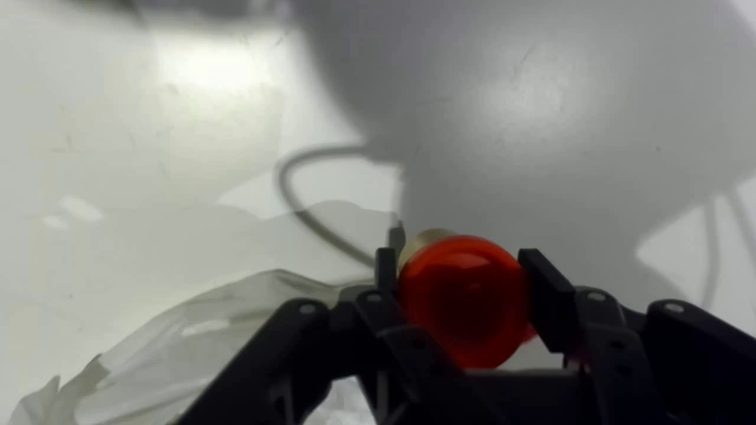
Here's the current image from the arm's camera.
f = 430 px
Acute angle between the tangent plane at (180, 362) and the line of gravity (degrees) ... 32 deg
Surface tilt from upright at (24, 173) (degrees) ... 90 deg
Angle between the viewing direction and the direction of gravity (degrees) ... 15 deg
